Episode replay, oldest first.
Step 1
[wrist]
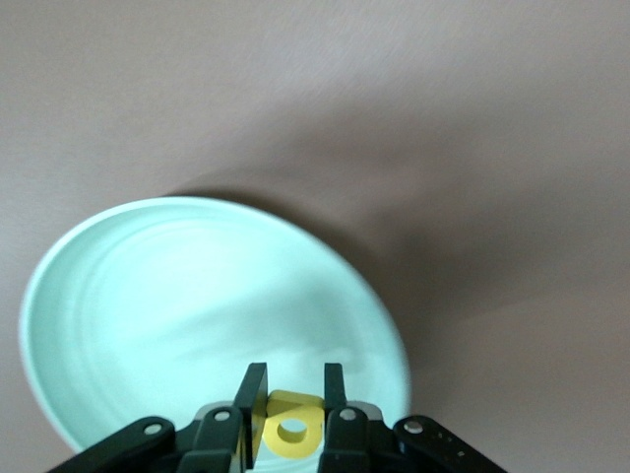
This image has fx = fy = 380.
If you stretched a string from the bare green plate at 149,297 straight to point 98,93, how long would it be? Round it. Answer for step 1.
10 cm
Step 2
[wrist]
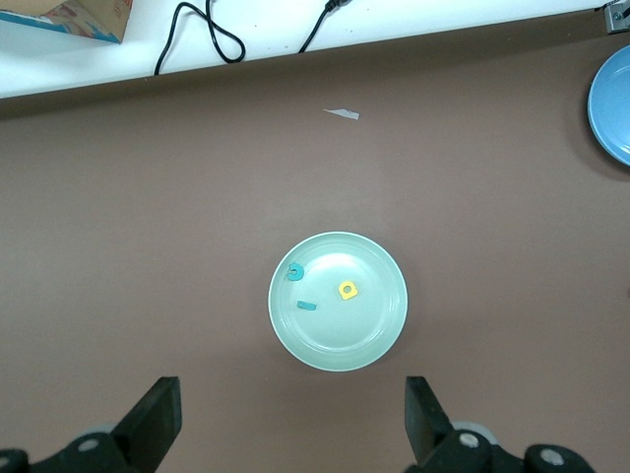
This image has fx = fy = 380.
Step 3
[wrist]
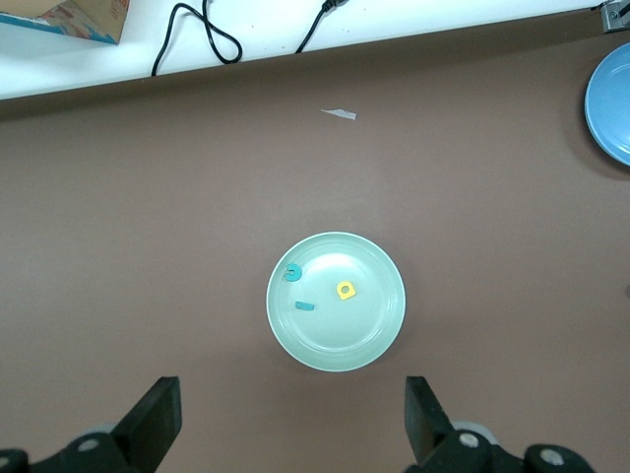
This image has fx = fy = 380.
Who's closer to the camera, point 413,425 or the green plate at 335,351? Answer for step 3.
Point 413,425
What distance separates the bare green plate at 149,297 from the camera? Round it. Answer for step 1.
20 cm
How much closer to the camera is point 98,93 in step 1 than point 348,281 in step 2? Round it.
39 cm
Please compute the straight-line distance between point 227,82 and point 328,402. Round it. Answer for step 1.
14 cm
